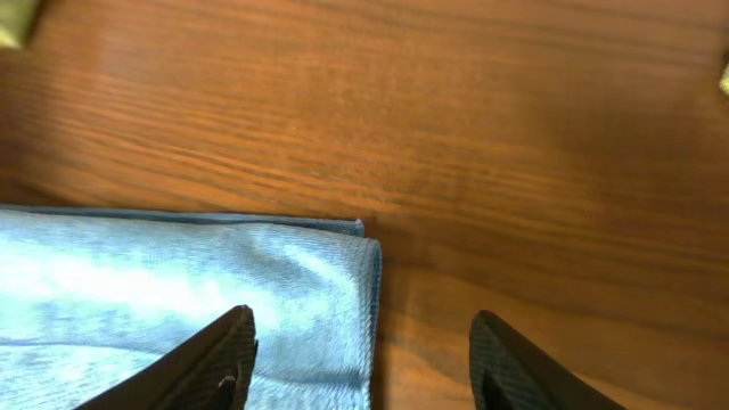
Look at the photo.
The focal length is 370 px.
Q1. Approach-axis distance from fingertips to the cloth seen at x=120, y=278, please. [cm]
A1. 7.1 centimetres.

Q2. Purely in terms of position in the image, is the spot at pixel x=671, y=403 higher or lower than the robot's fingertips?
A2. Lower.

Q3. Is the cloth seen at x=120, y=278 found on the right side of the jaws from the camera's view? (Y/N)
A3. N.

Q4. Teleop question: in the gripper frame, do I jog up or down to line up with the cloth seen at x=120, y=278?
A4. Down.

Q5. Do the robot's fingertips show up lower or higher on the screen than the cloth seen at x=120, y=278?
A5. Lower.

